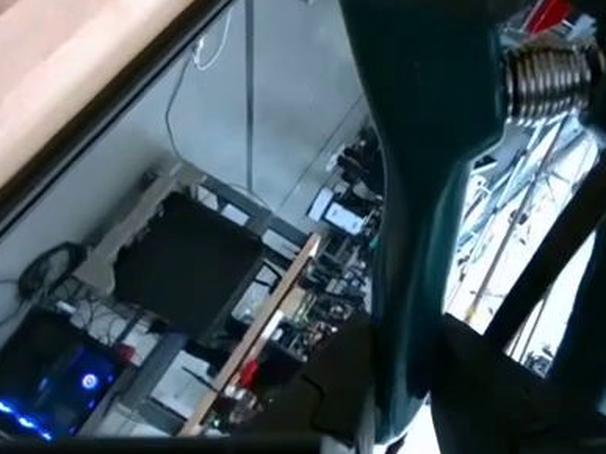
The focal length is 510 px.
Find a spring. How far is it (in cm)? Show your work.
Position in the image: (551, 72)
Edge pixels: (553, 47), (553, 118)
Apparent size = 118 - 47 = 71 px
Actual size ≈ 1.1 cm
Depth = focal length × actual size / apparent size = 510 × 1.1 / 71 = 7.9 cm
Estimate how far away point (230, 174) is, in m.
3.455
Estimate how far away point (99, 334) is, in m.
2.304
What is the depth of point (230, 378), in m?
2.413
